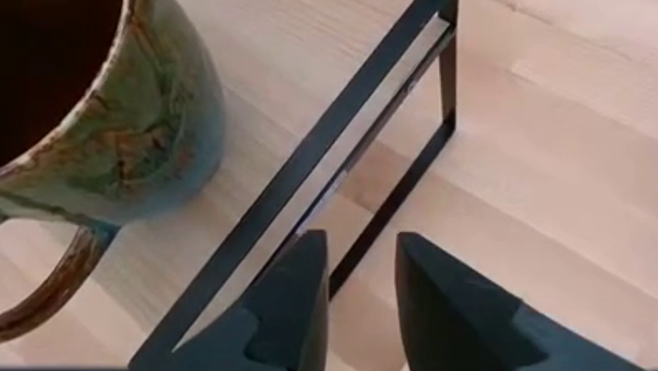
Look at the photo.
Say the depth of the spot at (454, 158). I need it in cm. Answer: approx. 38.2 centimeters
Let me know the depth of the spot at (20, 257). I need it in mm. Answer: approx. 430 millimeters
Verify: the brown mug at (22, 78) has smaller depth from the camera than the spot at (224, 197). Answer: yes
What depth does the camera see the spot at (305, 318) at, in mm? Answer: approx. 70 millimeters
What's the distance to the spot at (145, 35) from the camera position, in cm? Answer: approx. 15.5 centimeters
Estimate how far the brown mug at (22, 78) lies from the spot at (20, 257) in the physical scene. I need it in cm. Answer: approx. 26.8 centimeters
